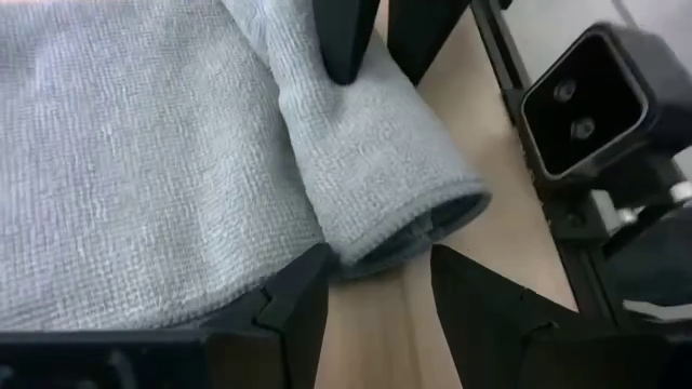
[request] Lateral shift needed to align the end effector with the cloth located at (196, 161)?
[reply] left: 0.063 meters
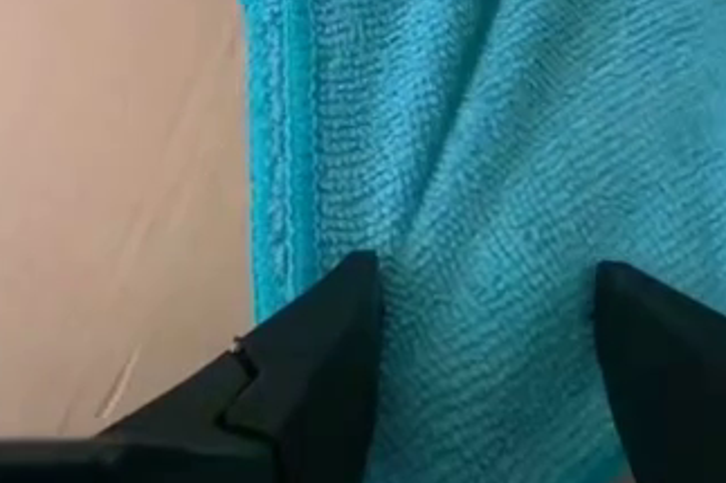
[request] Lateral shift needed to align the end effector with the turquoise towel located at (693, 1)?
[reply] right: 0.037 meters
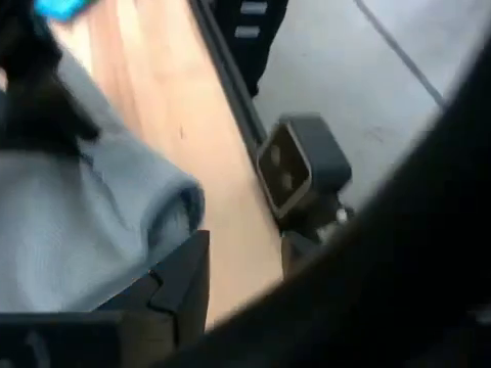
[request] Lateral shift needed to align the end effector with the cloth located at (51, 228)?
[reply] left: 0.086 meters
